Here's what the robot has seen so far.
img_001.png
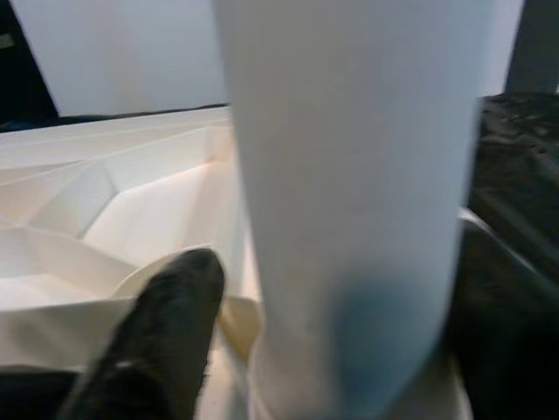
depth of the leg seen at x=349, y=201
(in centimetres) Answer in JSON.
{"answer_cm": 5.4}
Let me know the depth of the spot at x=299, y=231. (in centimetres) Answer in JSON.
{"answer_cm": 5.8}
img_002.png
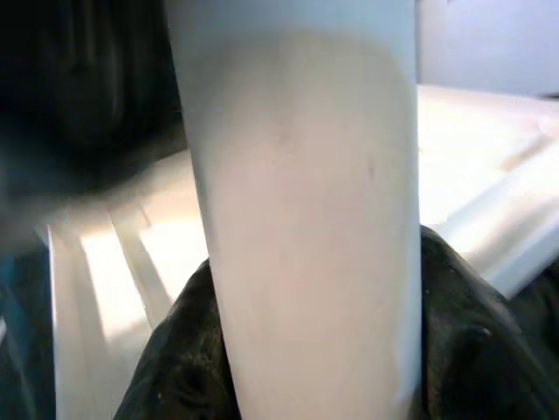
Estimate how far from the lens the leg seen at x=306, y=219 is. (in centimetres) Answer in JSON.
{"answer_cm": 5.5}
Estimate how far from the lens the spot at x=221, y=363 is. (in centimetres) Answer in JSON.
{"answer_cm": 6.1}
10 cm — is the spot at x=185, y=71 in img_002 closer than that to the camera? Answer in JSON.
{"answer": true}
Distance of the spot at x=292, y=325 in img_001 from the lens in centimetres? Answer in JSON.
{"answer_cm": 6.6}
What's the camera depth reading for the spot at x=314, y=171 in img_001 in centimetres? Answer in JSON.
{"answer_cm": 5.4}
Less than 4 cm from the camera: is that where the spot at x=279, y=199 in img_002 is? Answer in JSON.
{"answer": false}
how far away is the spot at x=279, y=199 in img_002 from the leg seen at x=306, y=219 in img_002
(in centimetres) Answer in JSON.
{"answer_cm": 0.5}
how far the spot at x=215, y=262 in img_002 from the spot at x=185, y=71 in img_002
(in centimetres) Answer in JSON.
{"answer_cm": 3.2}
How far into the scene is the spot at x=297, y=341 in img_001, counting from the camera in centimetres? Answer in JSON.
{"answer_cm": 6.7}
